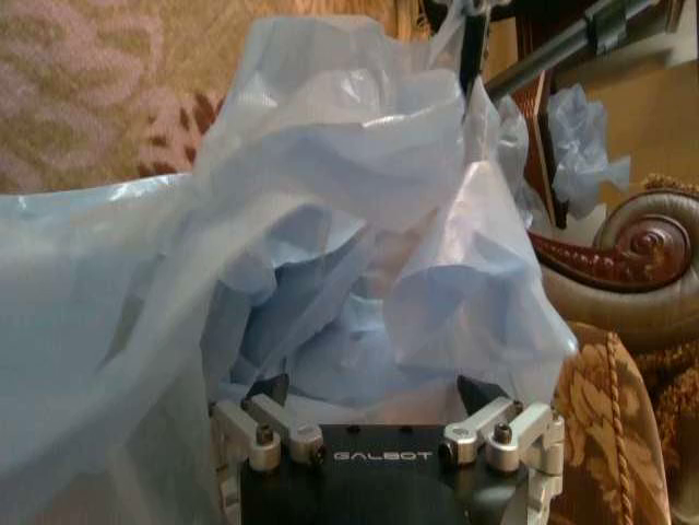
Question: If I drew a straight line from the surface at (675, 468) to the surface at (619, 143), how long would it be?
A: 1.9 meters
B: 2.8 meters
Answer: A

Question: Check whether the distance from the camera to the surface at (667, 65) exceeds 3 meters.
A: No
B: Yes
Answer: A

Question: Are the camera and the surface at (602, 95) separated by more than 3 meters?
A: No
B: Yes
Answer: A

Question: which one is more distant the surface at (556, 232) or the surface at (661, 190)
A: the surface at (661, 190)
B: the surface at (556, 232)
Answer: B

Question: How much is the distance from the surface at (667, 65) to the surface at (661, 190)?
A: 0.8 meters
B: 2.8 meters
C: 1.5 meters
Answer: C

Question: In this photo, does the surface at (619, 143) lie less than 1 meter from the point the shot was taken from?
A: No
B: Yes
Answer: A

